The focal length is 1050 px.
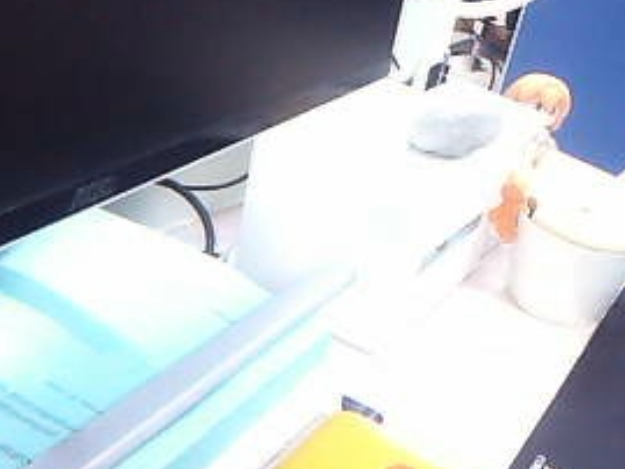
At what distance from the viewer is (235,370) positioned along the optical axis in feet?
1.63

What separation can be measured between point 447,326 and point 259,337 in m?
0.26

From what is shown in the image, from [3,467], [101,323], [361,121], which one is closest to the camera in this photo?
[3,467]

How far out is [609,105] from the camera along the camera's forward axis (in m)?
2.72

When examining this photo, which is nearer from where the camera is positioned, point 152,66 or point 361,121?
point 152,66

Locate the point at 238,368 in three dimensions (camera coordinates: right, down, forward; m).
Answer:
(-0.033, 0.061, 0.498)

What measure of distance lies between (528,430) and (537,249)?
15.6cm

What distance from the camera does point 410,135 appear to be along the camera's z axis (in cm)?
71.7

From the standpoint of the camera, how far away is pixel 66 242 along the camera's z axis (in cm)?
56.5

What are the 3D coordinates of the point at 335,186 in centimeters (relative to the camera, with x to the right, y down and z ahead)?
(1.4, -3.0, 67.0)

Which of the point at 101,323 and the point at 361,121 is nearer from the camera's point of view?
the point at 101,323

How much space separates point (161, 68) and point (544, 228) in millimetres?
388

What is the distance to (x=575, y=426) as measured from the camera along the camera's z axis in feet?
2.19

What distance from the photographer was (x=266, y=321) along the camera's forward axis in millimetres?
526

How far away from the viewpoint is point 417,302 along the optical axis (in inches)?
28.59

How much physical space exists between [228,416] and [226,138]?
0.423 feet

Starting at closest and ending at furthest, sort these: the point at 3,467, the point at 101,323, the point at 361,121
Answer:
the point at 3,467, the point at 101,323, the point at 361,121

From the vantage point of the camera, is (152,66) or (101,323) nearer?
(152,66)

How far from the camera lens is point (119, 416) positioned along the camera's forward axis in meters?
0.45

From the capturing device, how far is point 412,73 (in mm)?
854

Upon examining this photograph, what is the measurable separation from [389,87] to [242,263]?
180mm

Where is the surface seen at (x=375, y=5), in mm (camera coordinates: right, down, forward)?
(35, -129, 596)

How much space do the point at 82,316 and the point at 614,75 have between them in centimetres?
239.4
